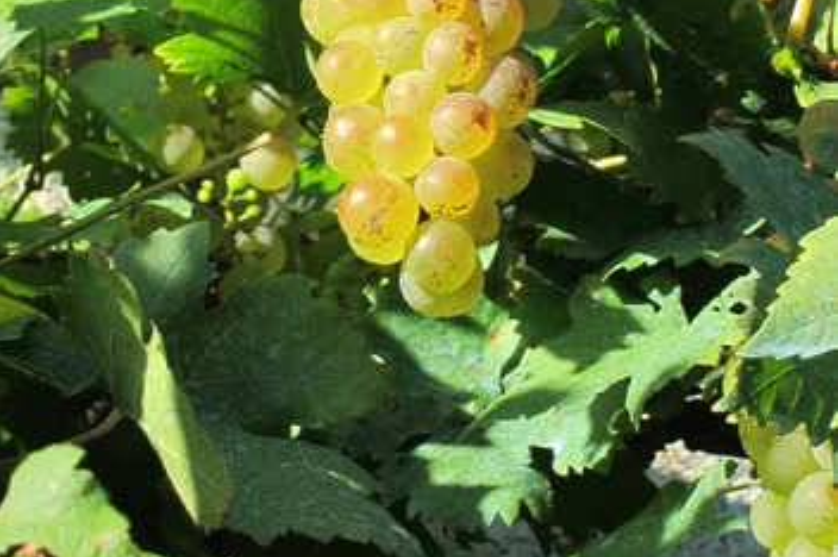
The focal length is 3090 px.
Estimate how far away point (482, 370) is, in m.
0.838
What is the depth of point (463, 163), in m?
0.752
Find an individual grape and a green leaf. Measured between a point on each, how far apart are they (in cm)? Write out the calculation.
Individual grape: pixel (377, 215), depth: about 75.4 cm
Green leaf: pixel (146, 384), depth: about 71.9 cm
Offset across the image: about 6.6 cm
Depth offset = 75.4 - 71.9 = 3.5 cm
Total distance = sqrt(offset across the image^2 + depth offset^2) = sqrt(6.6^2 + 3.5^2) = 7.5 cm
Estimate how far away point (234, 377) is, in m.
0.783
